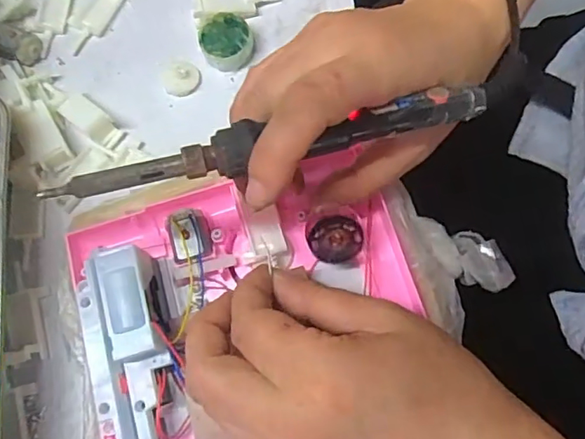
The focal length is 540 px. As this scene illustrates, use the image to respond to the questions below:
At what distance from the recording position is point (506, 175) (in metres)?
0.37

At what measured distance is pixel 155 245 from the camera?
11.18 inches

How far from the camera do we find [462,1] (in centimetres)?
25.2

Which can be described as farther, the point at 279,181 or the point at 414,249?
the point at 414,249

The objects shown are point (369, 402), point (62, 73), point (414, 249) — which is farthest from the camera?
point (62, 73)

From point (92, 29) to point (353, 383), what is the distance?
0.29m

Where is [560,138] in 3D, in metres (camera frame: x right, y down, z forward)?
(0.169, -0.051, 0.338)

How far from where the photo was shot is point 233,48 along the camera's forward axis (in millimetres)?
333

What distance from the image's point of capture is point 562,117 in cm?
34.3

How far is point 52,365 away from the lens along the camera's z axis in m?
0.30

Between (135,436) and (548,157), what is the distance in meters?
0.29

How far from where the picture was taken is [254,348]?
20.8cm

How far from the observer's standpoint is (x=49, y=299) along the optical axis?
30.7 cm

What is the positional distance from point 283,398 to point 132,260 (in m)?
0.10

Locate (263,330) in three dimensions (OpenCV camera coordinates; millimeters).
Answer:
(-11, 43, 206)

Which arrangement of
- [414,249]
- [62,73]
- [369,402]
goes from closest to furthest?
[369,402]
[414,249]
[62,73]

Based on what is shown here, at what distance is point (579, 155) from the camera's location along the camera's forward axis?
303mm

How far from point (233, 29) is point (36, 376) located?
23.3cm

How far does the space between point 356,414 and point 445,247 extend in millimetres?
122

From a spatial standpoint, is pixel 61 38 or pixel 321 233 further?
pixel 61 38

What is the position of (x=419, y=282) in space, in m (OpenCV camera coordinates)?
(0.064, 0.032, 0.270)

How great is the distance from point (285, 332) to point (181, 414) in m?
0.09

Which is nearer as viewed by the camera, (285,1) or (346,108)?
(346,108)
